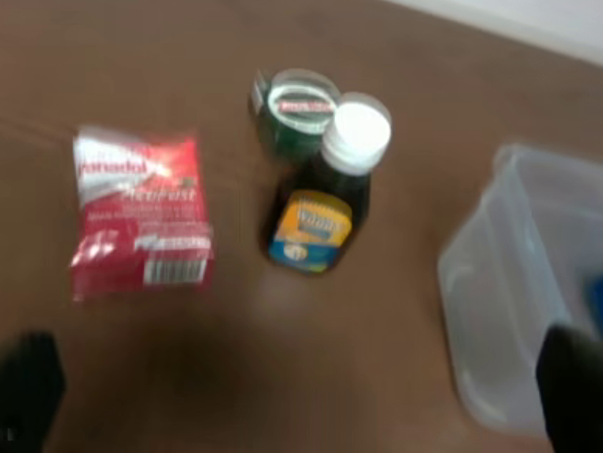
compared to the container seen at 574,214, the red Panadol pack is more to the left in this shot.
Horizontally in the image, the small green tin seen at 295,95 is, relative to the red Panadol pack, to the right.
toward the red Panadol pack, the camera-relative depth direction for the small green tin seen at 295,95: closer
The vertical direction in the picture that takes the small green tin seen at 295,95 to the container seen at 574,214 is down.
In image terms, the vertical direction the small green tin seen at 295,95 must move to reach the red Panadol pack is down.
